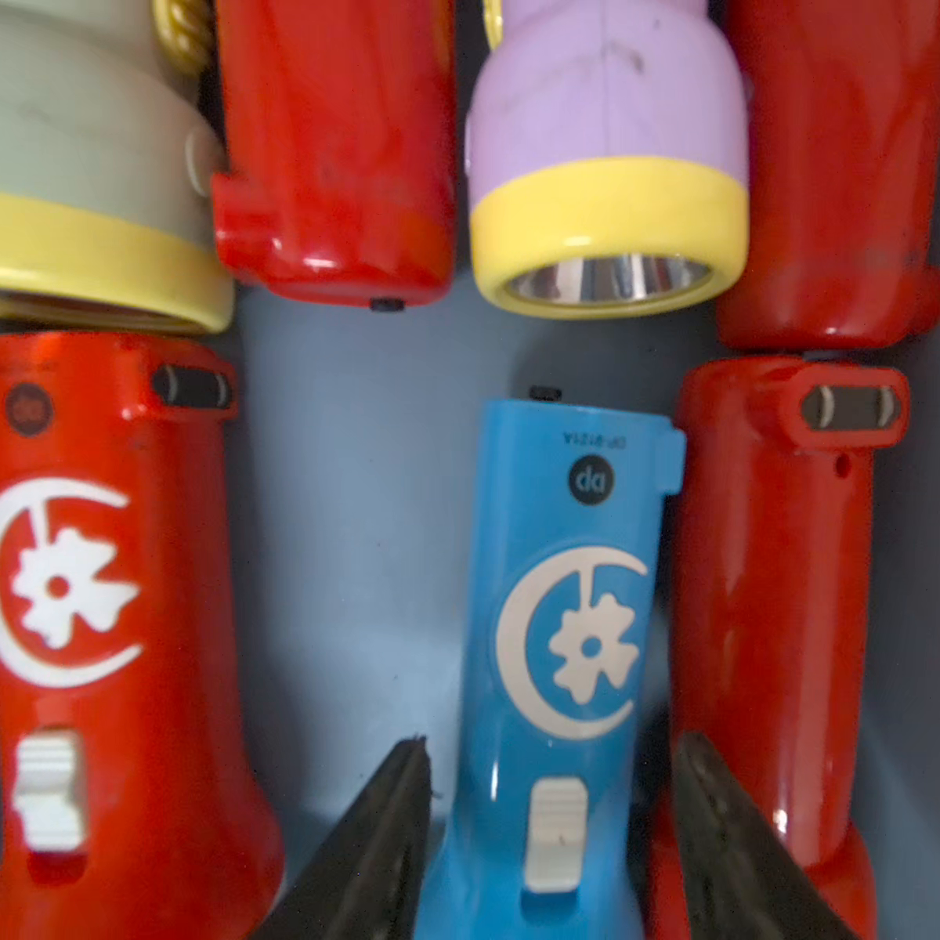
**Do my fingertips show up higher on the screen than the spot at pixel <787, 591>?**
no

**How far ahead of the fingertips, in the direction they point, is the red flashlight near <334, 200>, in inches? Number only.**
1.0

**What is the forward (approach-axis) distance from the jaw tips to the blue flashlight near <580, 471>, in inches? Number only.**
0.7

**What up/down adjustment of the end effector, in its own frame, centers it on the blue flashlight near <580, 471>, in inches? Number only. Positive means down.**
-1.9

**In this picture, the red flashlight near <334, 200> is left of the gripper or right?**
left

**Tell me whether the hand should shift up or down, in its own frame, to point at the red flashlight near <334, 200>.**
up

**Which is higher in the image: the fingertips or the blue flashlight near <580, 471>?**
the blue flashlight near <580, 471>

